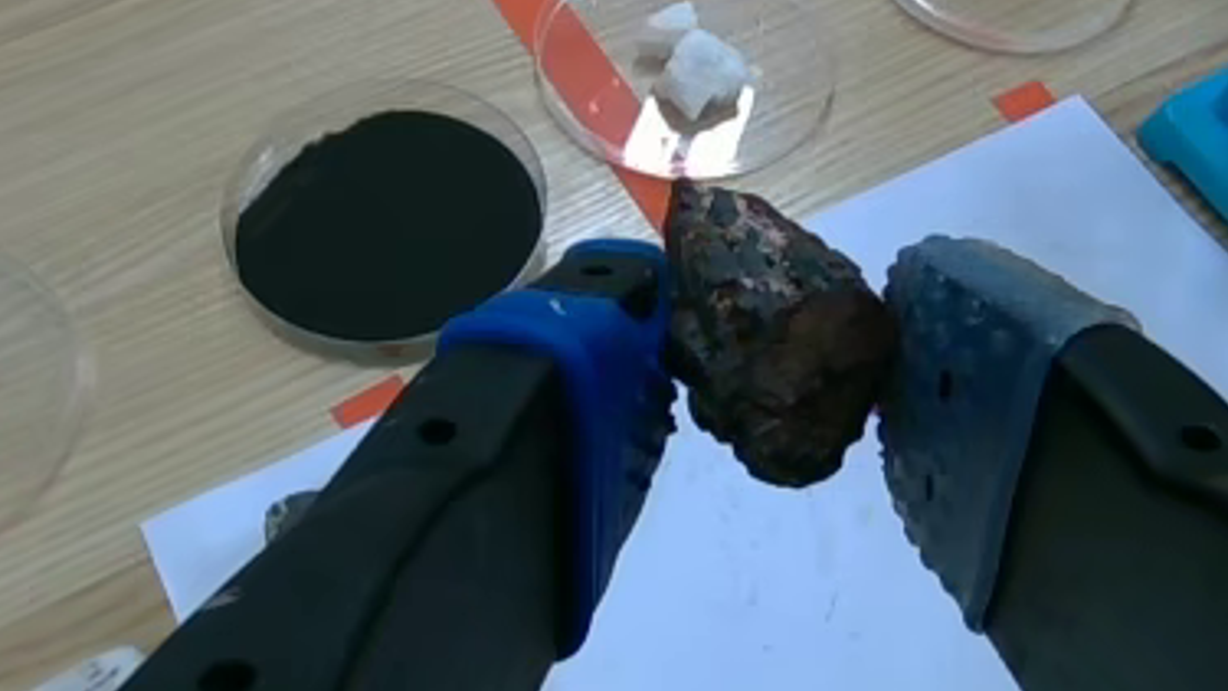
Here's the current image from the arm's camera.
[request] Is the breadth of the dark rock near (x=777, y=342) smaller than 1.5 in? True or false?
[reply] True.
